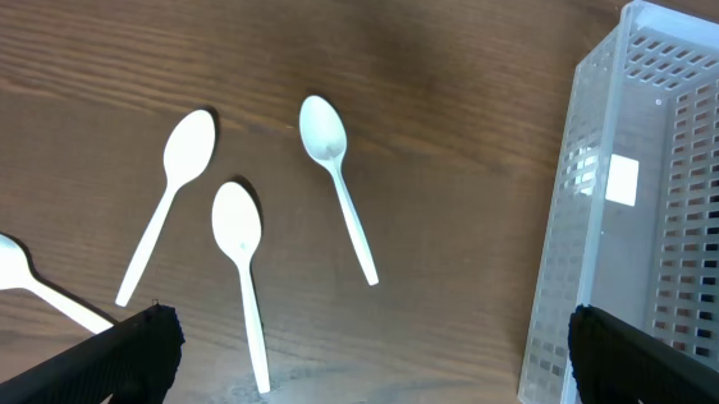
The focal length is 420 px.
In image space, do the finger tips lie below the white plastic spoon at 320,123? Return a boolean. true
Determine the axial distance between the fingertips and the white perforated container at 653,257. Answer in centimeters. 24.2 cm
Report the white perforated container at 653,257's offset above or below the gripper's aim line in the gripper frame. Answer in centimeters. 15.7 cm down
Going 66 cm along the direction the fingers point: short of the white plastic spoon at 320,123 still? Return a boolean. false
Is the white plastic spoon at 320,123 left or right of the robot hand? left
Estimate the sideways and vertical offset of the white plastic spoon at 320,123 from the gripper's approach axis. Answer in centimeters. 4.4 cm to the left, 4.0 cm down
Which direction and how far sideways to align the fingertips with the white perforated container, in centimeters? 26.2 cm to the right
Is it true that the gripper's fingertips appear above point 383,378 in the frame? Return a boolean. true
